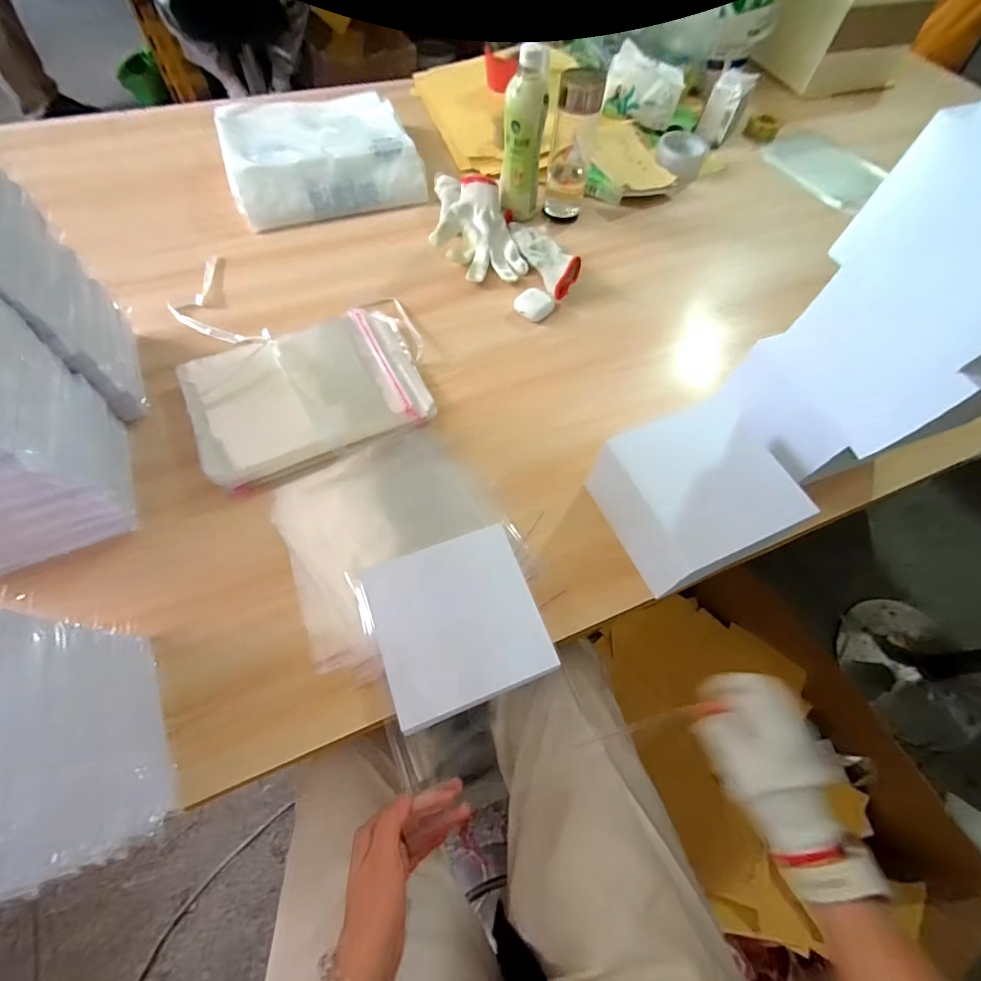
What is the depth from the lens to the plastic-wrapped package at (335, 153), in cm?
80.0
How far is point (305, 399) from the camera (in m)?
0.531
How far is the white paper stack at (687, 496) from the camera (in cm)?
46.1
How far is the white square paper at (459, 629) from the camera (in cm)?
43.8
